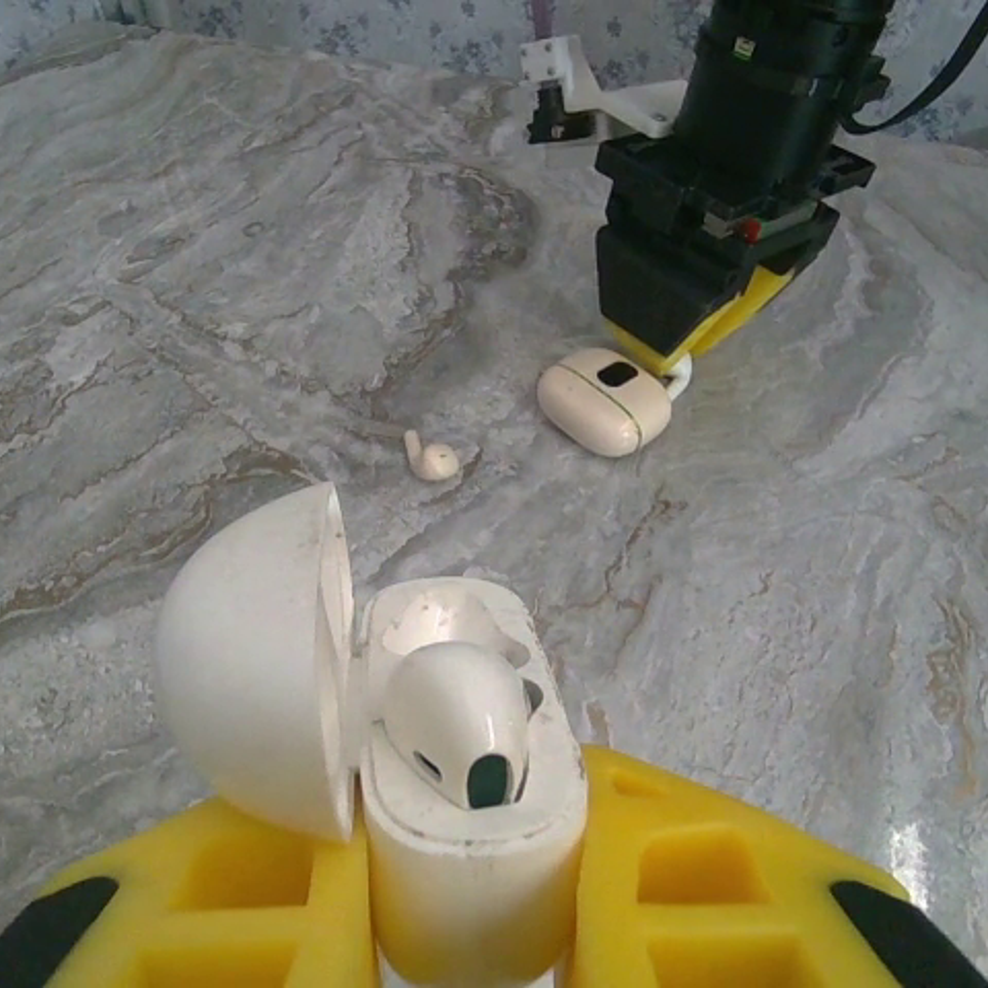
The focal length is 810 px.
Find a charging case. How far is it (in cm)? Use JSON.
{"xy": [268, 674], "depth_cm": 6.4}
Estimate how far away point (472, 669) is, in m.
0.070
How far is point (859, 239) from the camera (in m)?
0.450
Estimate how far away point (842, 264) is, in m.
0.435
